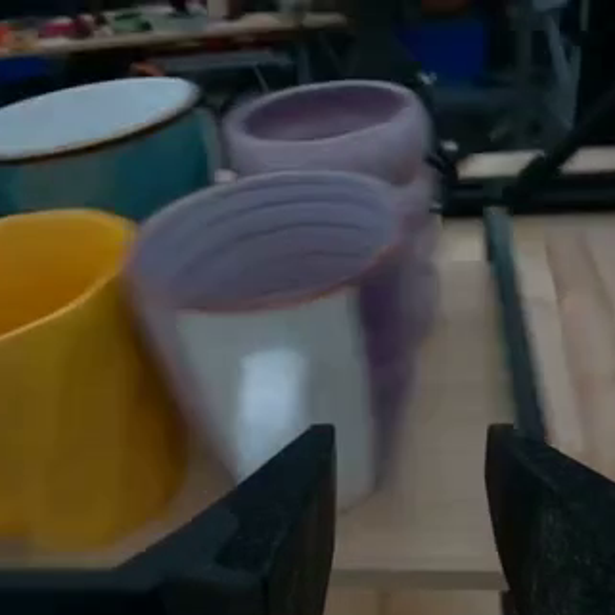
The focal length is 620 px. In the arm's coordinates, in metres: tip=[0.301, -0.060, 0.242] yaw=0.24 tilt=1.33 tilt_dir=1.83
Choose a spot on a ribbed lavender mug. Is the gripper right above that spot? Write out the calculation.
Ribbed lavender mug: at (265, 259)
Spot straight below the gripper: below the picture
Error right in the picture ≈ -0.049 m
Error up in the picture ≈ 0.135 m
Picture right, in the arm's axes = (cos(yaw), sin(yaw)) = (cos(0.24), sin(0.24)) = (0.971, 0.238)
Picture up, in the arm's axes = (-sin(yaw), cos(yaw)) = (-0.238, 0.971)
Move = error right × picture right + error up × picture up = -0.049 × (0.971, 0.238) + 0.135 × (-0.238, 0.971) = (-0.080, 0.119) m
New position = tip + move = (0.301, -0.060) + (-0.080, 0.119) = (0.221, 0.059) m
Length of the move = √((-0.080)² + 0.119²) = 0.143 m
Lined up (within 0.02 m)? 0.143 ≥ 0.02, so no
